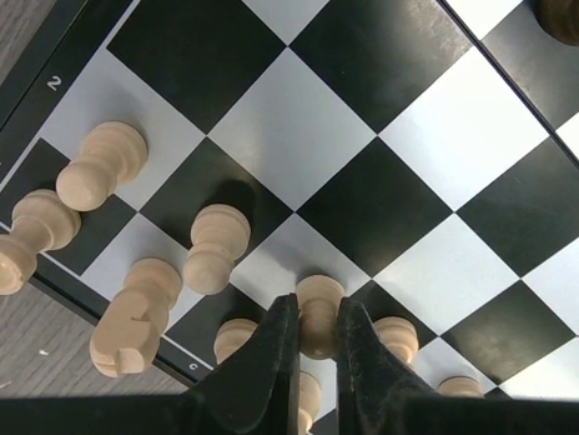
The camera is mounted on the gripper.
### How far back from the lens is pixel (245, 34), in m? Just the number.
0.132

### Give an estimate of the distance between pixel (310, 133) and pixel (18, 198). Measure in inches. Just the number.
3.4

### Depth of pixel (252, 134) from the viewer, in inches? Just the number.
5.6

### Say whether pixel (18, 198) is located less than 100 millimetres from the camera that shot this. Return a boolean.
false

